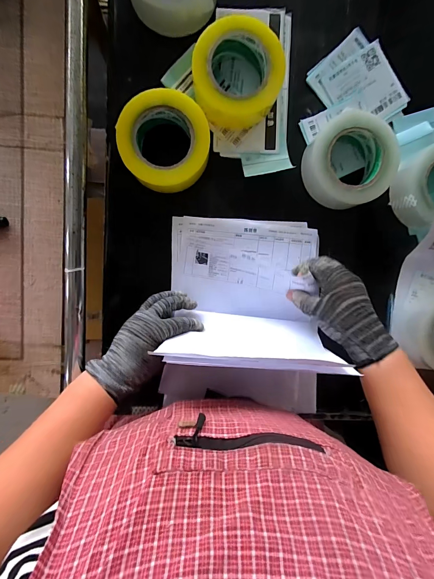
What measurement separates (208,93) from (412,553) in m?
0.509

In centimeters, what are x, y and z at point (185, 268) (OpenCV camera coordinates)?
(-4.9, -3.3, 46.1)

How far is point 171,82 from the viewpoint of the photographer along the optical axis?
17.16 inches

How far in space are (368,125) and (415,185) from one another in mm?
110

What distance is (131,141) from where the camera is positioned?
1.314 ft

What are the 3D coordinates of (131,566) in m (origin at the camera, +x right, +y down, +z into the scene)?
(-0.049, 0.159, 0.170)

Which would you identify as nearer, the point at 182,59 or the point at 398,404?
the point at 398,404

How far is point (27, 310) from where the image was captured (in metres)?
0.422

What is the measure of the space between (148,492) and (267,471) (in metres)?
0.087

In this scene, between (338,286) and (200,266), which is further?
(200,266)

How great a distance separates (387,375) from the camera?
33.1cm

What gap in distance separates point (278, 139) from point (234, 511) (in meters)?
0.461

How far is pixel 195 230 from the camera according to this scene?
45.5 cm

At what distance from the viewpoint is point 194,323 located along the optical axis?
0.411 meters

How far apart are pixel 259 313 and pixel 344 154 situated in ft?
0.926

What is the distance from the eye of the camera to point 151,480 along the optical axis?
0.210 meters

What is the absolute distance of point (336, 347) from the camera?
38.0 centimetres

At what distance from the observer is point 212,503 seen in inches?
8.04

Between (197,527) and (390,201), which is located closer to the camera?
(197,527)

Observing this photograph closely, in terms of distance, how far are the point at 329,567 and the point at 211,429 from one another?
121 mm

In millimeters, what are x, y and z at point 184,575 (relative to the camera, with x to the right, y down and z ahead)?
(-18, 161, 167)

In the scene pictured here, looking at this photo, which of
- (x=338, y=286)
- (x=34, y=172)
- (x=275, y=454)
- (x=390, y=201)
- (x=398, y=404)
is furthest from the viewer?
(x=390, y=201)

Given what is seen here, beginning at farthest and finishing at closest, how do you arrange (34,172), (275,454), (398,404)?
(34,172), (398,404), (275,454)
